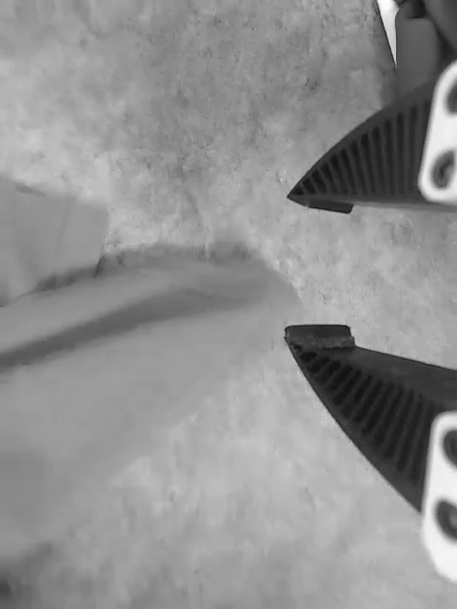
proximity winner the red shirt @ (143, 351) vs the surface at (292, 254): the red shirt @ (143, 351)
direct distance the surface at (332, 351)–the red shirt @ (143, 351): 4.0 in
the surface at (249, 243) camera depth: 8.5 in
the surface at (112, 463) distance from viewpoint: 7.5 in
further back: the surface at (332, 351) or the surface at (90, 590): the surface at (90, 590)
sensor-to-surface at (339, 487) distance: 8.9 in
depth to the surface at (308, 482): 8.7 in
